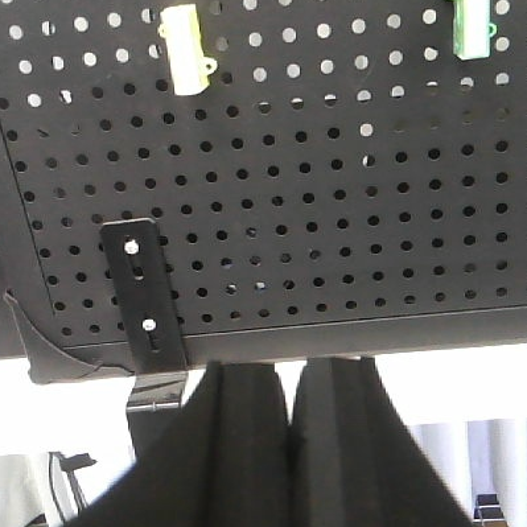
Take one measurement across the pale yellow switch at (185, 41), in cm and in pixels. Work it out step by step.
True span ≈ 3.8 cm
Edges: (176, 6), (199, 93)
Apparent span = sqrt((199 - 176)^2 + (93 - 6)^2) = 90 px
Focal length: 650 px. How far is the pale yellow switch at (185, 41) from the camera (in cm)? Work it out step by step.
Distance = focal length * true span / apparent span = 650 * 3.8 / 90 = 27.4 cm
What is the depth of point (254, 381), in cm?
10.2
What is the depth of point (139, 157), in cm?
33.0
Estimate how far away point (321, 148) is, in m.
0.324
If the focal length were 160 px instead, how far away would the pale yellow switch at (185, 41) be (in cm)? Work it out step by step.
Distance = focal length * true span / apparent span = 160 * 3.8 / 90 = 6.8 cm
